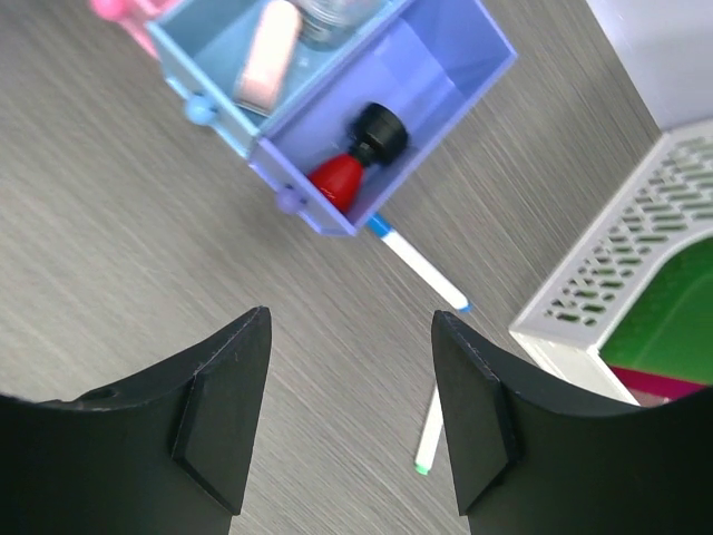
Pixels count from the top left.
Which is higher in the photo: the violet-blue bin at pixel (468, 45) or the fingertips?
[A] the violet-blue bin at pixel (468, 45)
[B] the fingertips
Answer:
A
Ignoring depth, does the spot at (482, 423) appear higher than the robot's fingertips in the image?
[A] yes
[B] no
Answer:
B
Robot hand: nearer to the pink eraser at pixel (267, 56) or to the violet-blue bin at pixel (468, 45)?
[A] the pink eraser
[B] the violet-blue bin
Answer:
A
